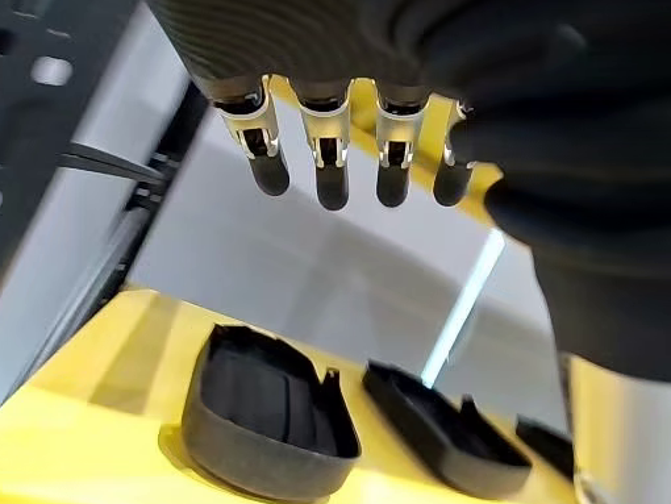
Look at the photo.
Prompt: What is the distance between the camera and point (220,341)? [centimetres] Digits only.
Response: 45.8

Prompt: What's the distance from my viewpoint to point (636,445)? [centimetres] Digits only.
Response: 6.5

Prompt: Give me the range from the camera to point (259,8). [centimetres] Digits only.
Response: 7.6

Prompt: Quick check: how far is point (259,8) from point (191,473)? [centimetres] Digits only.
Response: 26.0

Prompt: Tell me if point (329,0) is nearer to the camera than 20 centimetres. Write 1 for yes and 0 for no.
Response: 1

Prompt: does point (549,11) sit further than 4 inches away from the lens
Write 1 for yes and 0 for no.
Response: 0

